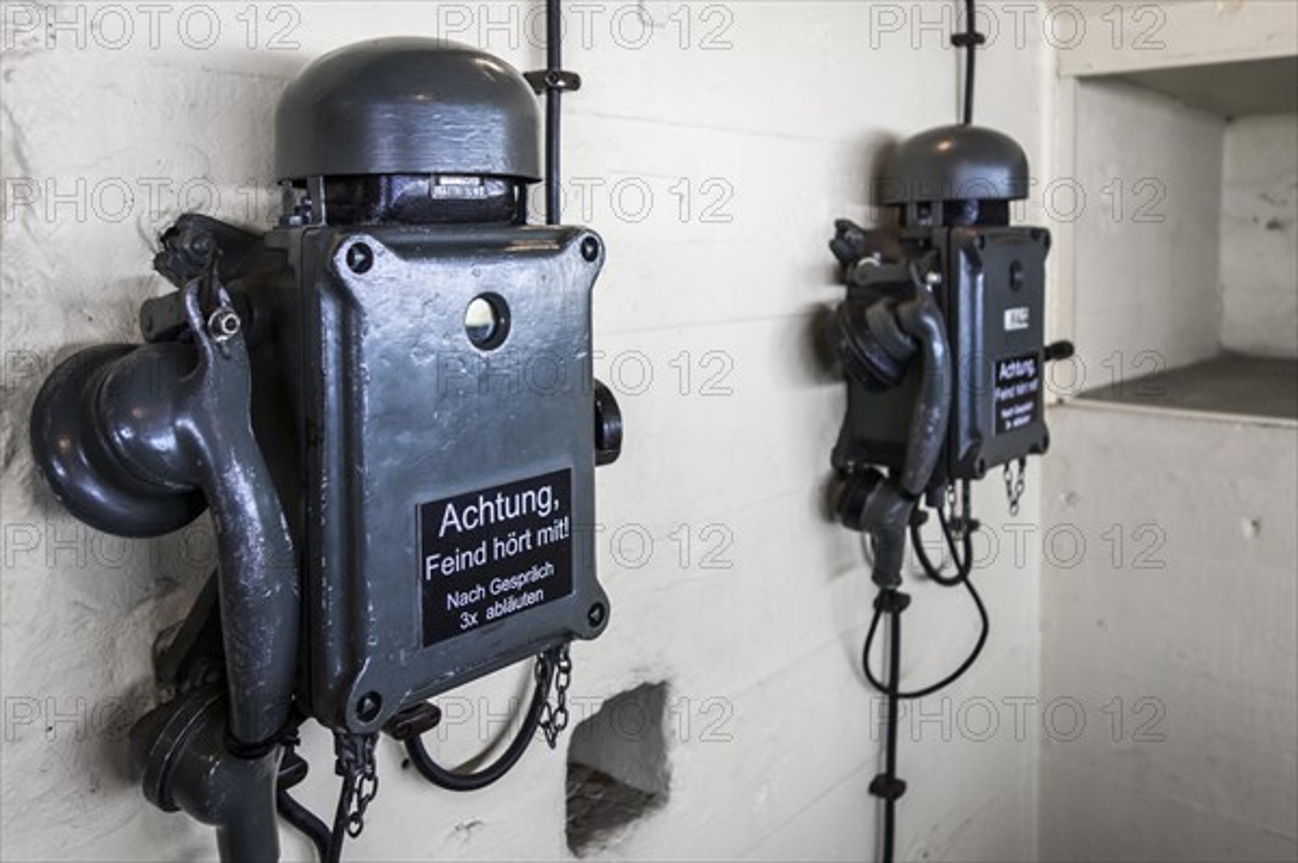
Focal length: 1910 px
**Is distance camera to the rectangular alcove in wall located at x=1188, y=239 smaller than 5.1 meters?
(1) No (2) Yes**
(2) Yes

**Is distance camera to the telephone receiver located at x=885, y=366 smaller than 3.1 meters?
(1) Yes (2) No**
(1) Yes

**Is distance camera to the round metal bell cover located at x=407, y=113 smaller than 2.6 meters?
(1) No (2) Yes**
(2) Yes

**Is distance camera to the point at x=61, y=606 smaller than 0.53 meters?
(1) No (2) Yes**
(1) No

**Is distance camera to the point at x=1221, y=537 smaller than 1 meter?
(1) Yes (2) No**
(2) No

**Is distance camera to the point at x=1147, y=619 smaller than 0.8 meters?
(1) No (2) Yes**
(1) No

